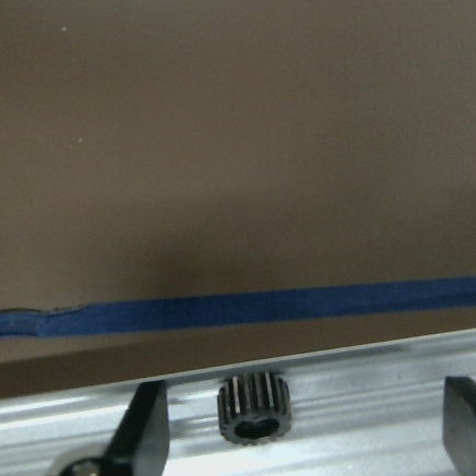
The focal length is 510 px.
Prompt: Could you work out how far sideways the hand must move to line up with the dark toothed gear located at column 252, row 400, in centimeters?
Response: 1.5 centimeters left.

